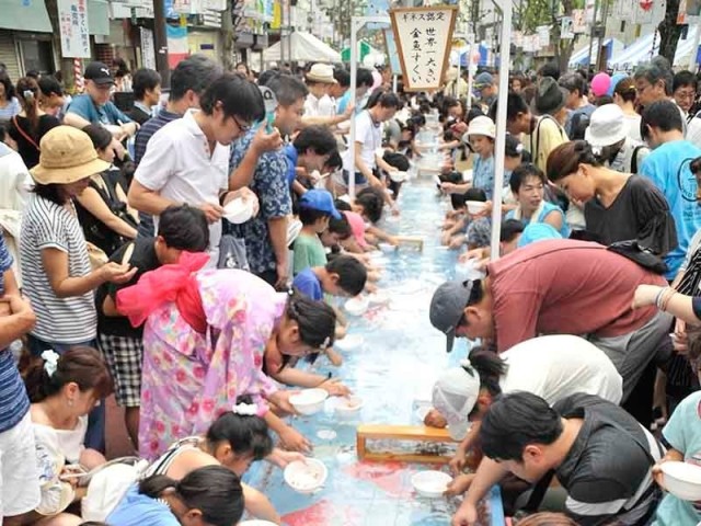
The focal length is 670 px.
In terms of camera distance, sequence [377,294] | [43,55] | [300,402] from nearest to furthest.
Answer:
[300,402]
[377,294]
[43,55]

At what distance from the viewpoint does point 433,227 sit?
6.79 meters

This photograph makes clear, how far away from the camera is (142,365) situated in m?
2.72

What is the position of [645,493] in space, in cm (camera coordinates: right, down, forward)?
(95, 74, 214)

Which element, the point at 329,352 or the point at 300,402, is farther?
the point at 329,352

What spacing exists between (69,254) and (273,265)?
3.70 feet

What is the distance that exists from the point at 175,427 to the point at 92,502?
447mm

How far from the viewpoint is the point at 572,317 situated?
2760 millimetres

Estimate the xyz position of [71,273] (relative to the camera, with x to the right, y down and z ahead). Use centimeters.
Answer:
(-114, 4, 274)

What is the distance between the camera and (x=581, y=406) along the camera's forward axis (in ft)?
7.18

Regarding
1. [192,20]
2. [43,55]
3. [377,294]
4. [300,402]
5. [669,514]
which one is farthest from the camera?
[192,20]

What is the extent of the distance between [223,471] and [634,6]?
12.9 metres

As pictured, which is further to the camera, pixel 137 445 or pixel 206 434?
pixel 137 445

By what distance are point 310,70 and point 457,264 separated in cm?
276

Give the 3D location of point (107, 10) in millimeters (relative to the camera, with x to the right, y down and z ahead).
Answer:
(-4682, -4872, 12867)

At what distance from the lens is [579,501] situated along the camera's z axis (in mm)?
2049

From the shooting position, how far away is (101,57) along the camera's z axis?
14641 millimetres

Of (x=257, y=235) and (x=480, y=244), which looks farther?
(x=480, y=244)

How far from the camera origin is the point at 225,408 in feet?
7.94

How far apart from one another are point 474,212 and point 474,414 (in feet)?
8.23

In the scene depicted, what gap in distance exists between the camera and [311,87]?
667 centimetres

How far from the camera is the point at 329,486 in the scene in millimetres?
2627

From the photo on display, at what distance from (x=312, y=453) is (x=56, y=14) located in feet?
36.8
